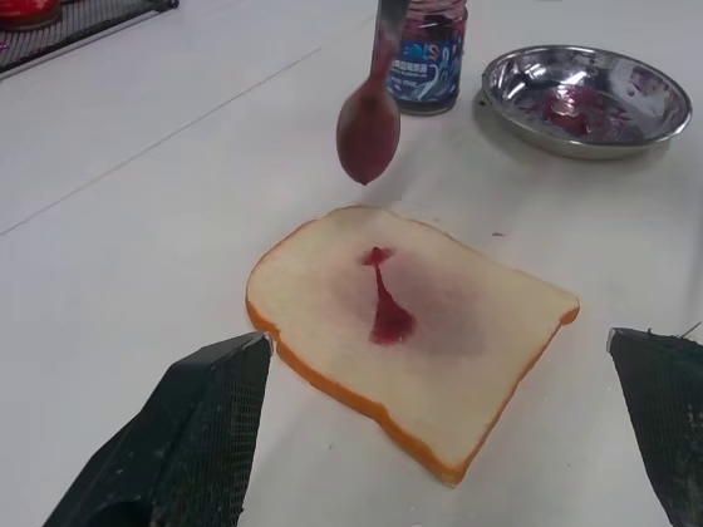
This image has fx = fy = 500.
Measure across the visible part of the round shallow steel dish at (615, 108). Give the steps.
True span ≈ 13.6 cm
Endpoints: (482, 79), (687, 125)
Apparent span = √((687 - 482)² + (125 - 79)²) = 210 px
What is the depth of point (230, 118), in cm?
34.2
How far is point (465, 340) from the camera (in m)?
0.214
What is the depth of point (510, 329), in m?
0.220
